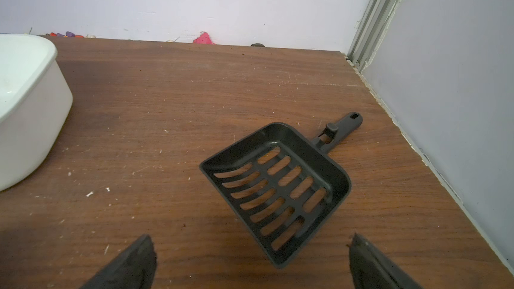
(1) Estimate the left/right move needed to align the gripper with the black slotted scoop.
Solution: Right: 2.7cm.
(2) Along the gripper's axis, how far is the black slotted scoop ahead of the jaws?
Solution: ~10.3cm.
